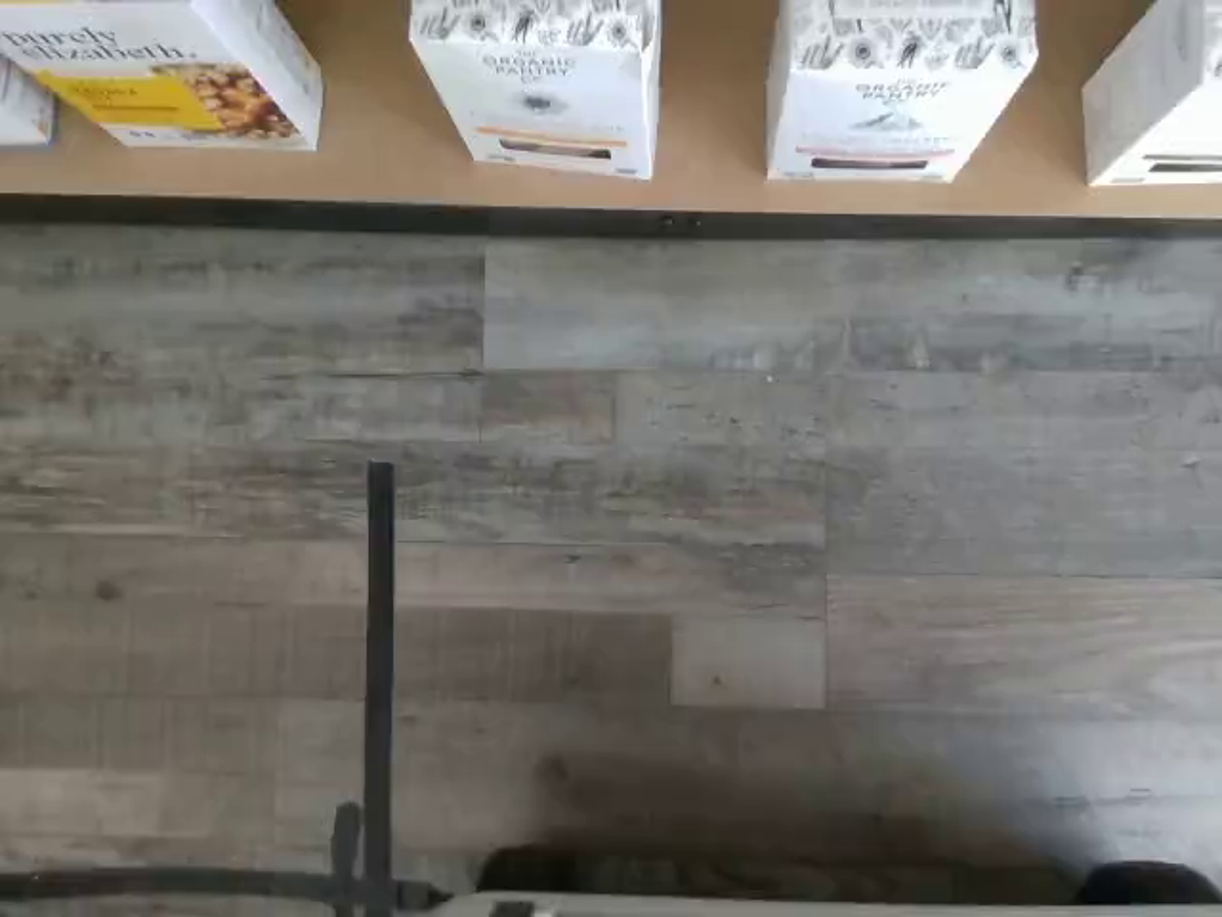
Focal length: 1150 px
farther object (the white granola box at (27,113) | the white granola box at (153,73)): the white granola box at (27,113)
